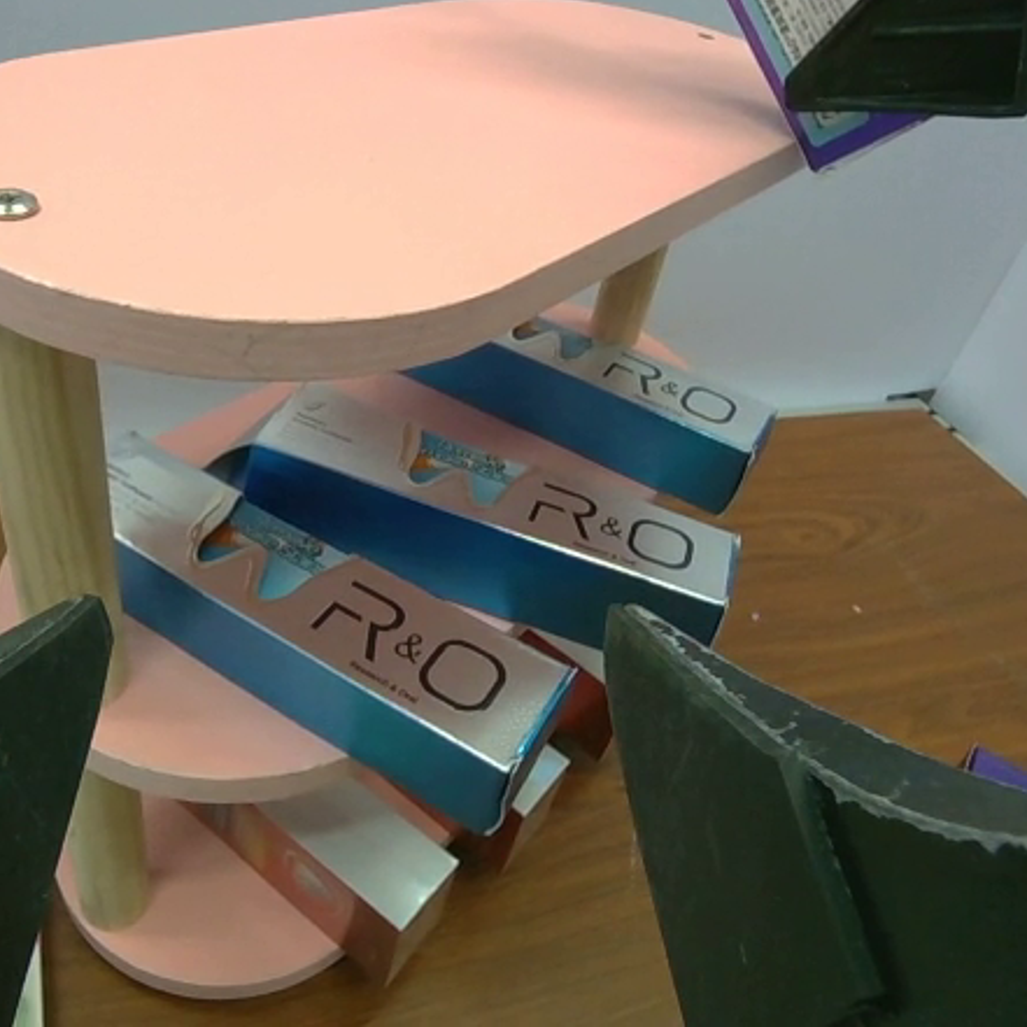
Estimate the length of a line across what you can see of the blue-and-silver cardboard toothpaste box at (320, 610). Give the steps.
Physical size ≈ 5.5 cm
Endpoints: (268, 704), (350, 558)
Apparent size = sqrt((350 - 268)^2 + (704 - 558)^2) = 167 px
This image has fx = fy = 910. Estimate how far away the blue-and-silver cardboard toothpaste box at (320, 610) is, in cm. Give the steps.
Depth = focal length * physical size / apparent size = 910 * 5.5 / 167 = 30.0 cm
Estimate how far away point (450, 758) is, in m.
0.263
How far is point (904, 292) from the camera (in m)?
0.858
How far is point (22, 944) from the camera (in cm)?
11.3
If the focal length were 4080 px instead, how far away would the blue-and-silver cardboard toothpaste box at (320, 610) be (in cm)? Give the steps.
Depth = focal length * physical size / apparent size = 4080 * 5.5 / 167 = 134.4 cm
